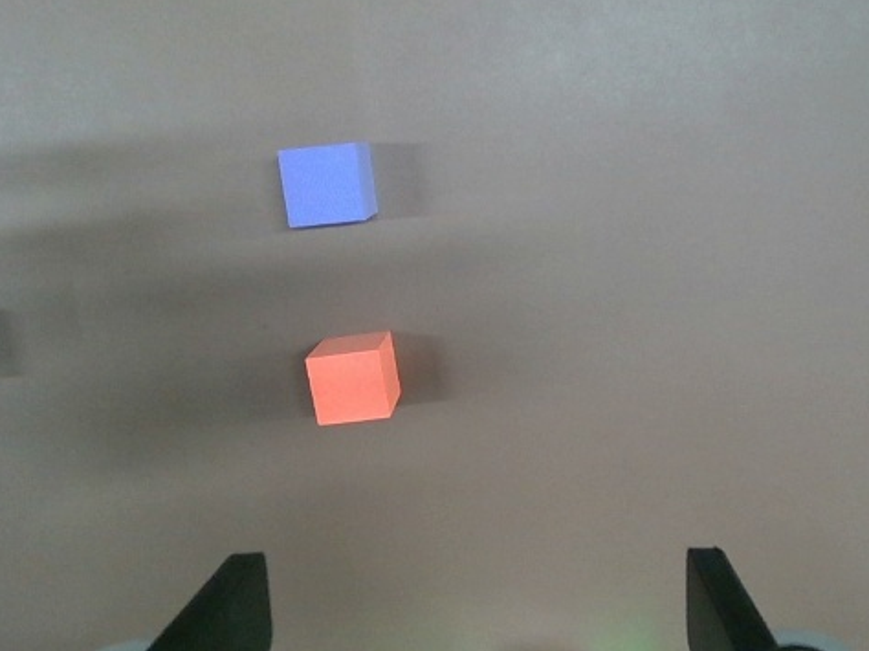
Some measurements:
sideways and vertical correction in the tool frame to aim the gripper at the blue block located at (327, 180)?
13.7 centimetres to the left, 10.9 centimetres up.
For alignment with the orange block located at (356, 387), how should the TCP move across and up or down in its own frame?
12.4 centimetres to the left, 5.8 centimetres down.
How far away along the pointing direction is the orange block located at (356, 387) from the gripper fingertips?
41.8 centimetres.
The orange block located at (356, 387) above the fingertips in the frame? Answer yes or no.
Yes.
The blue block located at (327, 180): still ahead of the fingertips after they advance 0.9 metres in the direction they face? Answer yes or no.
No.
